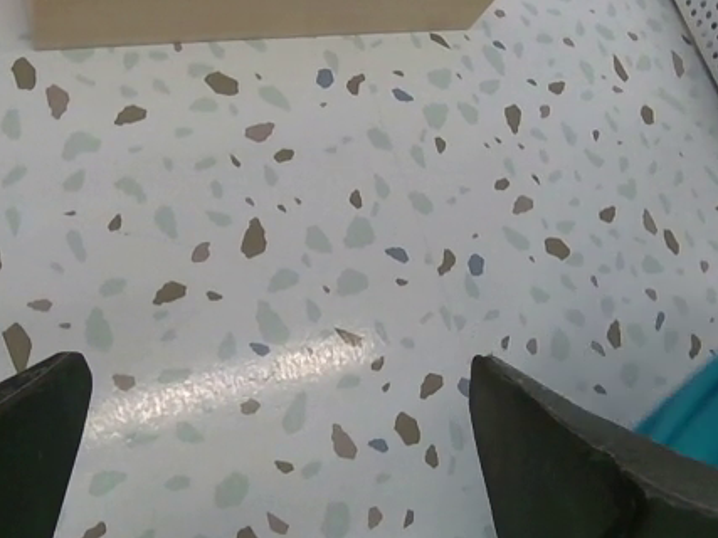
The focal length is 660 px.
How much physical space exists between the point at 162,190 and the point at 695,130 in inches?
17.88

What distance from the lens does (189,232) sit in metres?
0.36

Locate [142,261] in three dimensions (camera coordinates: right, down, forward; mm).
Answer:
(-115, -4, 341)

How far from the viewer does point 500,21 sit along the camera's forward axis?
20.32 inches

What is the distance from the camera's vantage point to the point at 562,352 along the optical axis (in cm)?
43.7

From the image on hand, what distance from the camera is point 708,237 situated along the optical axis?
533 mm

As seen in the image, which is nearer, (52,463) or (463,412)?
(52,463)

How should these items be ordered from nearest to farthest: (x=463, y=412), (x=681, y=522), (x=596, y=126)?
(x=681, y=522) → (x=463, y=412) → (x=596, y=126)

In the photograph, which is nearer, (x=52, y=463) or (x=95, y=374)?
(x=52, y=463)

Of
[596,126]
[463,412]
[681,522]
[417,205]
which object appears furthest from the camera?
[596,126]

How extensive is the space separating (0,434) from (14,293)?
23.7 centimetres

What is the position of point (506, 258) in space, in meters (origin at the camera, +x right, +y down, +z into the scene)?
(0.098, -0.007, 0.443)

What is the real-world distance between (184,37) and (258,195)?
109 mm

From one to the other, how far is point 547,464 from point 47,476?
91 mm

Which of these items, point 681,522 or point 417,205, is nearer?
point 681,522

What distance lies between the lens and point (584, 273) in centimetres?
46.7

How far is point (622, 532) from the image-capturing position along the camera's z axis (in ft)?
0.27

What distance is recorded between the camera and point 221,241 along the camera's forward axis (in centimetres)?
36.3

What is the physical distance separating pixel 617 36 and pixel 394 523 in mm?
447

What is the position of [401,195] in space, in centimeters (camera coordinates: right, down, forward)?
(2.6, -4.7, 42.4)

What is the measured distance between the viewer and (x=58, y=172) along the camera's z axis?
337 millimetres

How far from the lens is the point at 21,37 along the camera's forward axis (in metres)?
0.35

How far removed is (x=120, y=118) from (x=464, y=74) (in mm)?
251
